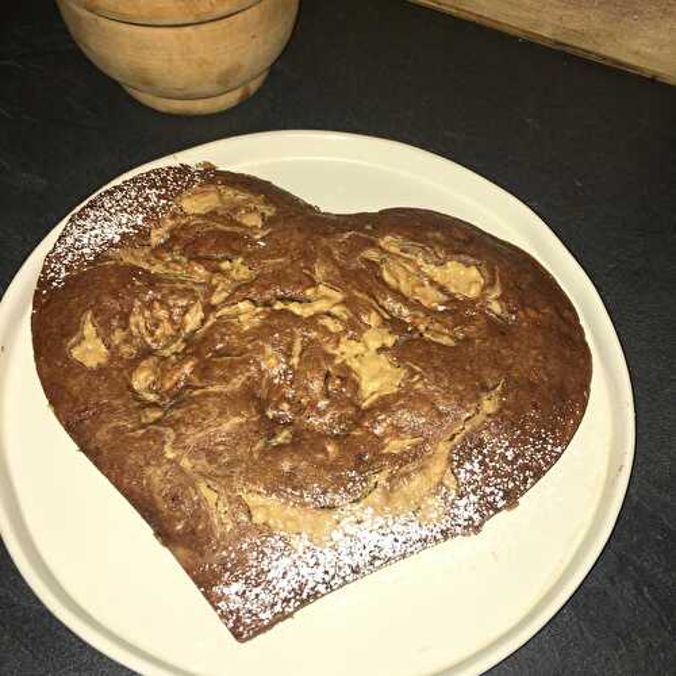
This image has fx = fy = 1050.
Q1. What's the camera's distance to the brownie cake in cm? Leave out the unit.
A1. 44.8

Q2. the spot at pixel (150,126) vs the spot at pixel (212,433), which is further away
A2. spot at pixel (150,126)

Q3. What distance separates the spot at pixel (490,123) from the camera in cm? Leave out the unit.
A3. 63.5

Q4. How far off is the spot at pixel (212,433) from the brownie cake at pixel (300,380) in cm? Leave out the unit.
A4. 4.3

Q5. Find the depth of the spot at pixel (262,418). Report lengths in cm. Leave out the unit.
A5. 44.5

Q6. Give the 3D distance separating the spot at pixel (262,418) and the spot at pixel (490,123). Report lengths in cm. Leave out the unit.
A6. 28.0

